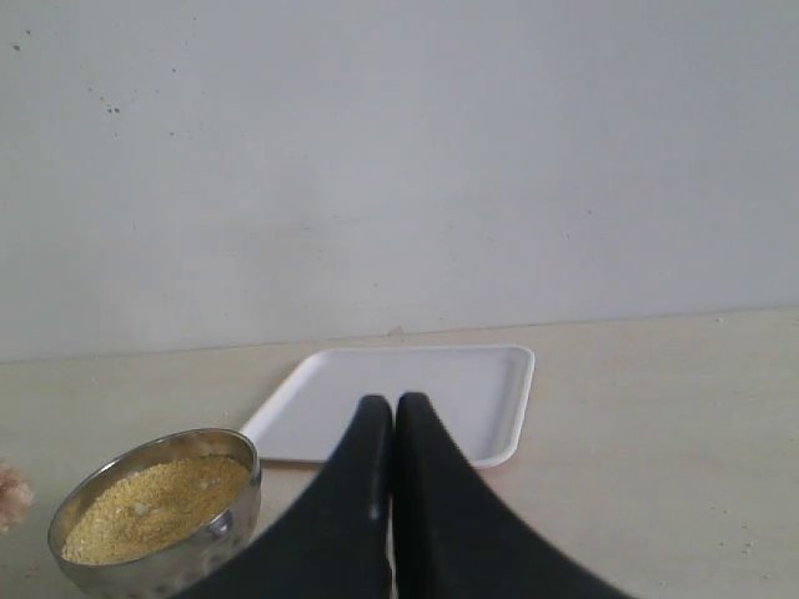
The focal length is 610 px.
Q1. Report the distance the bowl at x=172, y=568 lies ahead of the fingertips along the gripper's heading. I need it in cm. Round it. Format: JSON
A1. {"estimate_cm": 19}

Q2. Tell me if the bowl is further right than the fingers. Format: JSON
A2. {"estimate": false}

